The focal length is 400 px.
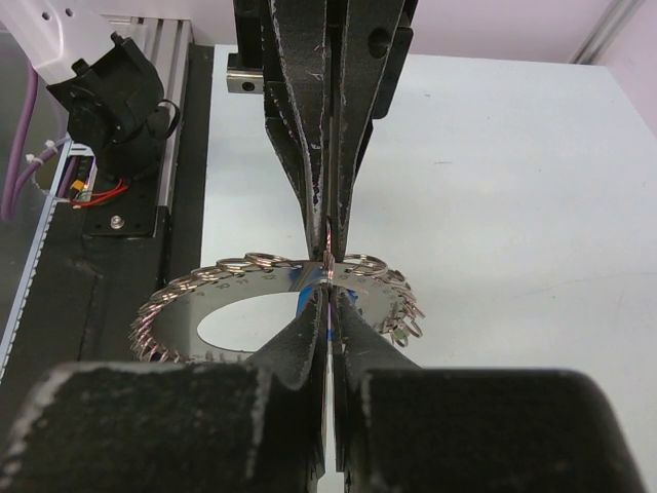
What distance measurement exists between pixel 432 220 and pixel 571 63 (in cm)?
55.7

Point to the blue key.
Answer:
(305,299)

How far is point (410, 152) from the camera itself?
0.56 meters

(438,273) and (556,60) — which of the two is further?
(556,60)

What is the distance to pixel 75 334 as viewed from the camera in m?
0.37

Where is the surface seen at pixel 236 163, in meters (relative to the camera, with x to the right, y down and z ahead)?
(-0.122, -0.108, 0.509)

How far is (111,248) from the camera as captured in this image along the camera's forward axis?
42.1 centimetres

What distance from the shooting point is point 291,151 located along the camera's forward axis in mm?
181

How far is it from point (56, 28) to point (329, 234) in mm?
327

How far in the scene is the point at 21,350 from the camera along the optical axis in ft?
1.18

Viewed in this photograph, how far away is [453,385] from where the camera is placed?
3.3 centimetres

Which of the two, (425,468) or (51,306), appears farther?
(51,306)

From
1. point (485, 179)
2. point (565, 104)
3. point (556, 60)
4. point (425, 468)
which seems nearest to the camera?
point (425, 468)

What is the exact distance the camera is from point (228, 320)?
404mm

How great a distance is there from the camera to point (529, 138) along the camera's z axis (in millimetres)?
612

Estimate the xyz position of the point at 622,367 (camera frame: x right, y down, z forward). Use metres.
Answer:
(0.318, 0.130, 0.436)

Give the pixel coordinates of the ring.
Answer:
(237, 298)

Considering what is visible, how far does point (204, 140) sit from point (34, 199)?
0.672 feet

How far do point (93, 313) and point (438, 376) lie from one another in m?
0.43
